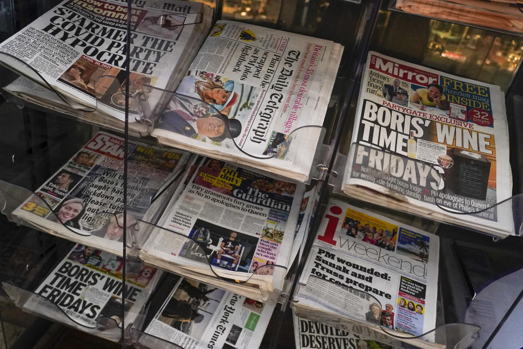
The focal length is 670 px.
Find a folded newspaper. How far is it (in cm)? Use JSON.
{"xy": [255, 97], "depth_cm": 127.1}
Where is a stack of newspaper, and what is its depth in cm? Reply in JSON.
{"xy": [432, 146], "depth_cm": 121.8}
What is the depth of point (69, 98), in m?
1.234
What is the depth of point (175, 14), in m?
1.348
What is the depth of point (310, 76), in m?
1.306
